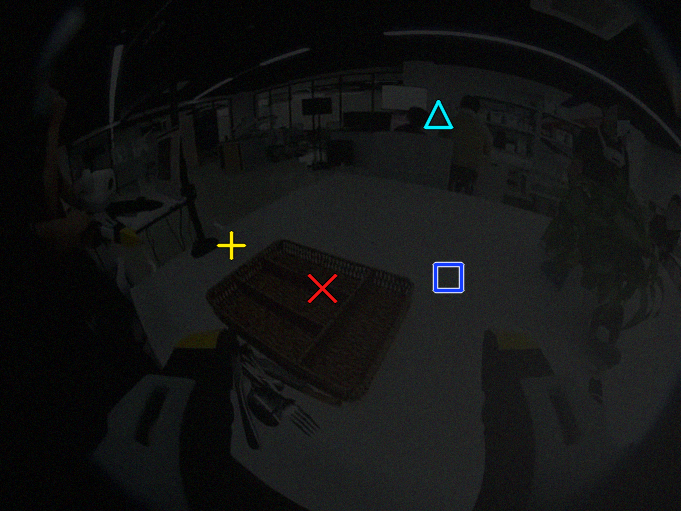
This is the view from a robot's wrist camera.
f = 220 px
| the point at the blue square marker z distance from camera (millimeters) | 490 |
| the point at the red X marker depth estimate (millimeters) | 432 |
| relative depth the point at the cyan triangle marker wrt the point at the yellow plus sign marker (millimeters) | 3868 |
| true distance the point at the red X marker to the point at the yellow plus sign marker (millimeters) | 373 |
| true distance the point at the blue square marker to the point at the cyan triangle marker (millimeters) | 5307 |
